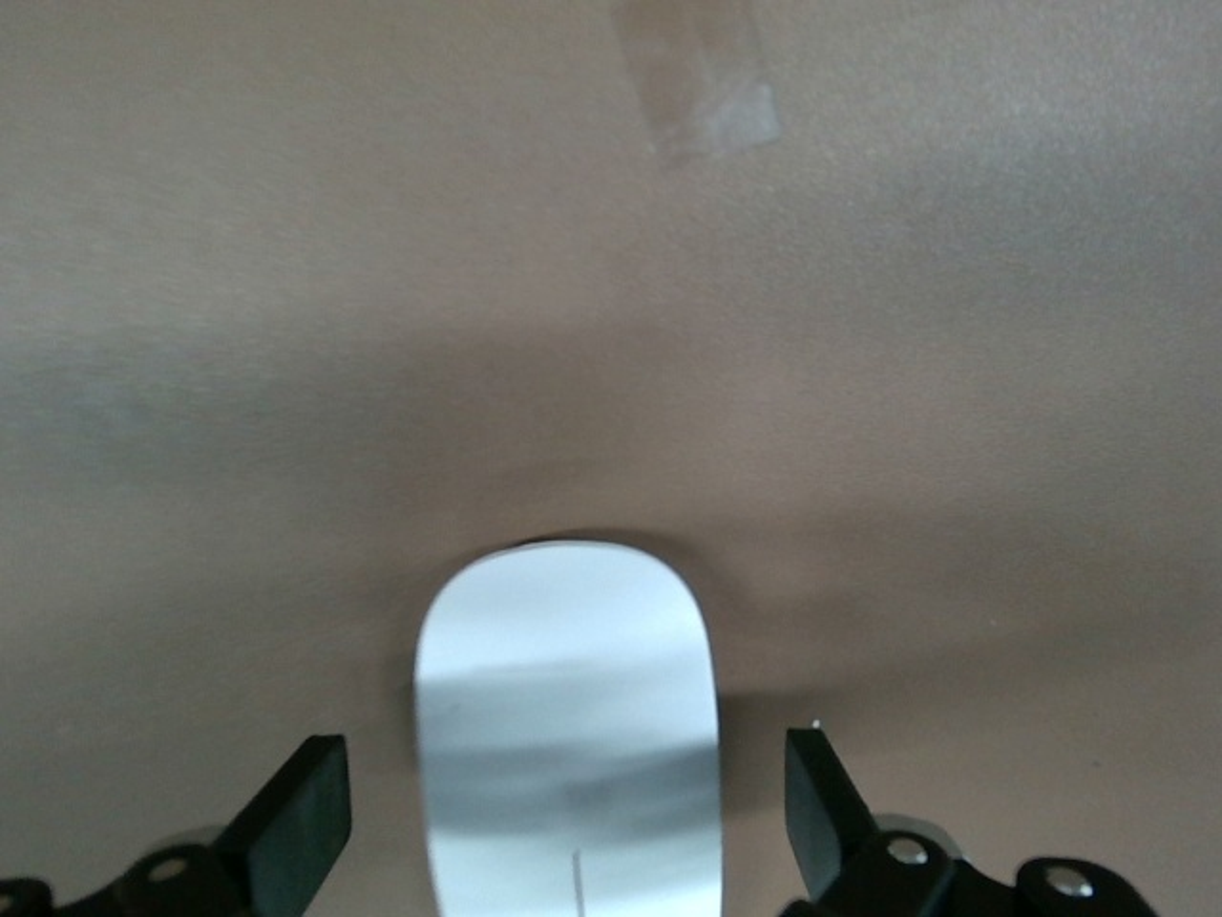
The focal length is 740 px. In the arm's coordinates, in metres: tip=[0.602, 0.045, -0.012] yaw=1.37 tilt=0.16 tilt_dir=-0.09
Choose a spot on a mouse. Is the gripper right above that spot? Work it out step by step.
Mouse: pixel (568, 726)
Spot straight below the gripper: (570, 746)
Gap right in the picture ≈ 0.000 m
Gap up in the picture ≈ 0.013 m
Picture right, in the arm's axes = (cos(yaw), sin(yaw)) = (cos(1.37), sin(1.37)) = (0.199, 0.980)
Picture up, in the arm's axes = (-sin(yaw), cos(yaw)) = (-0.980, 0.199)
Move = gap right * picture right + gap up * picture up = 0.000 * (0.199, 0.980) + 0.013 * (-0.980, 0.199) = (-0.013, 0.003) m
Goal = tip + move = (0.602, 0.045) + (-0.013, 0.003) = (0.589, 0.048) m
Length of the move = sqrt((-0.013)^2 + 0.003^2) = 0.013 m
Lined up (within 0.02 m)? 0.013 < 0.02, so yes
